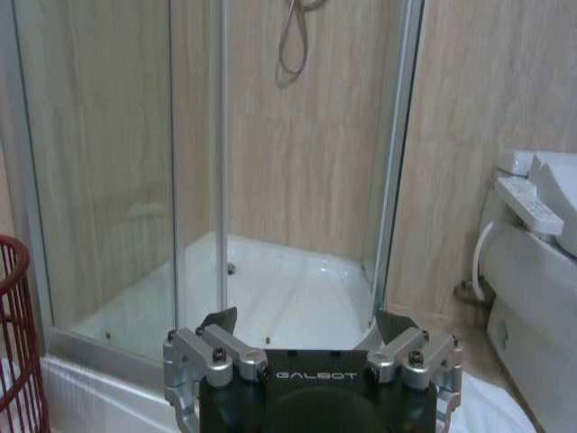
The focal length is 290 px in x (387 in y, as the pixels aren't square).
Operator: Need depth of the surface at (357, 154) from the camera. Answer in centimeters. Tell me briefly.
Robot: The depth of the surface at (357, 154) is 132.1 cm.
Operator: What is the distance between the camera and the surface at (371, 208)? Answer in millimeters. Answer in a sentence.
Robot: From the viewpoint of this photo, the surface at (371, 208) is 1292 mm away.
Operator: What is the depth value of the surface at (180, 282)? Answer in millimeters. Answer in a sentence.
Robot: In camera coordinates, the surface at (180, 282) has a depth of 675 mm.
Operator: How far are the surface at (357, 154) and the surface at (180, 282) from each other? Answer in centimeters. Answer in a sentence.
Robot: A string stretched from the surface at (357, 154) to the surface at (180, 282) would measure 90.5 cm.
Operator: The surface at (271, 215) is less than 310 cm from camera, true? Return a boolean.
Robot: true
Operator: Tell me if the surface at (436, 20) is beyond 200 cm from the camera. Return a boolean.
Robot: false
